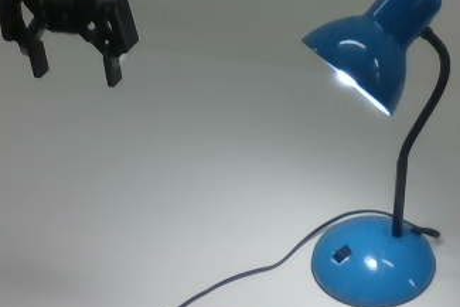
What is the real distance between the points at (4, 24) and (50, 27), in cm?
5.6
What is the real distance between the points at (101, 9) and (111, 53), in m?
0.05
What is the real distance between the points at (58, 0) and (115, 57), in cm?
8.1
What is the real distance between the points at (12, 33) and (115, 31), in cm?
12.9
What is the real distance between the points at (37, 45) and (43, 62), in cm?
2.3
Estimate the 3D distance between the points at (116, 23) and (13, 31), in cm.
13.2
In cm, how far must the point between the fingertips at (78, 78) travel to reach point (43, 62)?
4.6
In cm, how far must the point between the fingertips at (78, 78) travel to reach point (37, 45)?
5.6
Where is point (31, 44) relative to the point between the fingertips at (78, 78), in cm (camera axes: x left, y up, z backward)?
4.8, 3.6, 1.3
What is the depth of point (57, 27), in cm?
89.1
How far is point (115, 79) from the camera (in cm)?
90.5
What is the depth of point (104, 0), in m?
0.86
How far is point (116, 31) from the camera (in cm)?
86.3
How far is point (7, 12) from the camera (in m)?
0.90
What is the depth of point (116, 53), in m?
0.89
